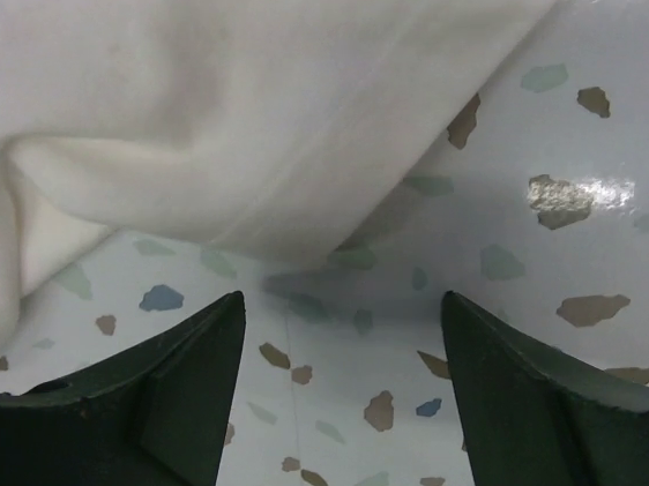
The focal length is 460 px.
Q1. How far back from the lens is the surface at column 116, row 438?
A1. Depth: 67mm.

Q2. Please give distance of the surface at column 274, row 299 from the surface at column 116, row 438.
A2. I get 96mm.

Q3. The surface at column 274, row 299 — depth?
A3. Close to 162mm.

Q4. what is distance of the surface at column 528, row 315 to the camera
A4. I'd estimate 144mm.

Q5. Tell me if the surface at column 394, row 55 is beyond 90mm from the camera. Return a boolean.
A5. true

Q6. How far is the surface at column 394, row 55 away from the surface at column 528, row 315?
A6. Approximately 91mm.

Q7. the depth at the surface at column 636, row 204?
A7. 123mm, roughly.

